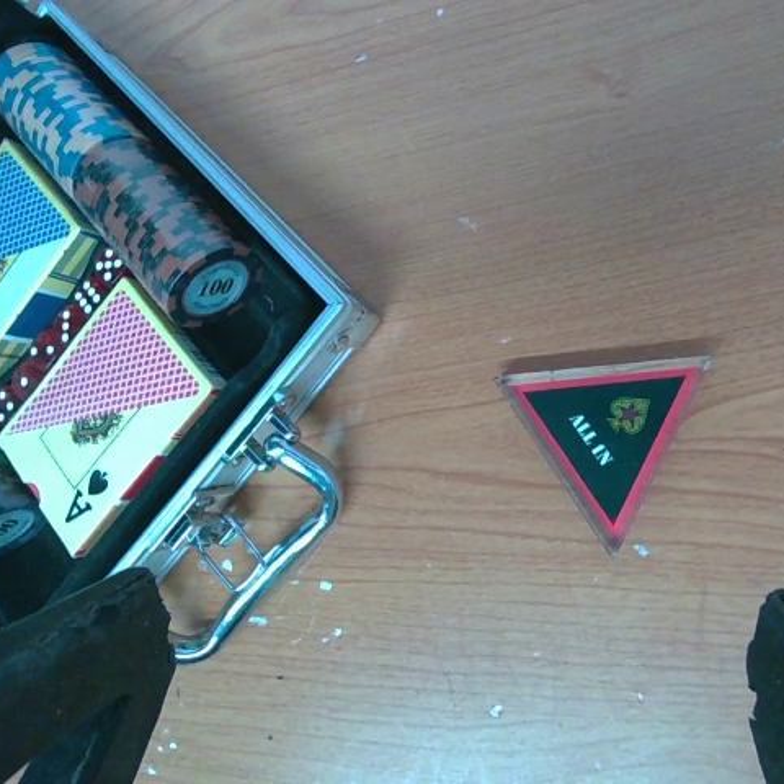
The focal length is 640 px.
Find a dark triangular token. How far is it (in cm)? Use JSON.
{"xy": [603, 423], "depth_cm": 20.7}
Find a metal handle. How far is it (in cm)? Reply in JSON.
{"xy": [286, 453], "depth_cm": 22.1}
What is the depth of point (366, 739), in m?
0.229
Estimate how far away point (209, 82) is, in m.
0.277
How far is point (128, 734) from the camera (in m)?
0.085
